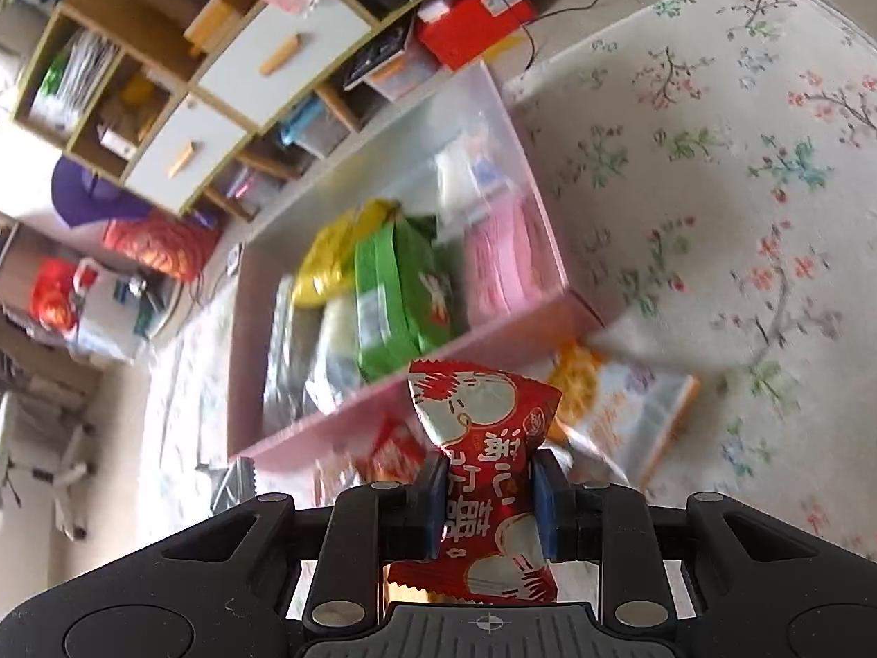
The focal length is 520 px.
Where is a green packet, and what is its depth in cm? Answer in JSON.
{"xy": [400, 280], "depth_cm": 25.7}
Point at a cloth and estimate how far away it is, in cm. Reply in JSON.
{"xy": [776, 217], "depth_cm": 20.2}
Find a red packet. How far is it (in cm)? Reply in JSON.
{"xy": [488, 418], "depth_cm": 13.3}
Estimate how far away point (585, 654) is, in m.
0.050
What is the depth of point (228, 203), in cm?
123.2
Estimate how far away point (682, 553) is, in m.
0.083
